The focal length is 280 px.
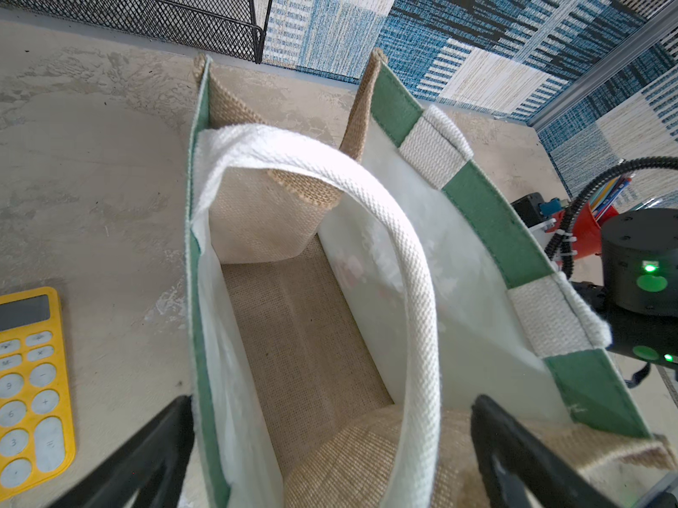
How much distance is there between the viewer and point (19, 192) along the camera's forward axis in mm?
273

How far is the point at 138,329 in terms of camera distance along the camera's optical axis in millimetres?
272

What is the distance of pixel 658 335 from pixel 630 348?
2.5 centimetres

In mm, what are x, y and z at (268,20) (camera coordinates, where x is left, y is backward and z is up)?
(103, -406, 319)

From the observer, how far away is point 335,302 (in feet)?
1.181

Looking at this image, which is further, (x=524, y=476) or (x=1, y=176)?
(x=1, y=176)

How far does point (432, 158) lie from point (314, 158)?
10.6cm

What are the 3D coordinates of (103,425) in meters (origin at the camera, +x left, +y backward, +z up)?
(0.199, -0.240, -0.135)

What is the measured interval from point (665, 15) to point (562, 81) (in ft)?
0.576

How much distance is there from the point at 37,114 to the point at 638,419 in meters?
0.547

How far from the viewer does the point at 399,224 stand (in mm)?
121

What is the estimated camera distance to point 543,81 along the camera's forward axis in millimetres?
681

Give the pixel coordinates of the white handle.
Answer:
(418, 307)

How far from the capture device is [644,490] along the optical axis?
470 millimetres

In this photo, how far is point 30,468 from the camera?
0.209m

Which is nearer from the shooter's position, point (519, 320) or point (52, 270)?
point (519, 320)

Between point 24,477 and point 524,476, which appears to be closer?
point 524,476

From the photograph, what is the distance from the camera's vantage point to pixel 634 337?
25.2 cm
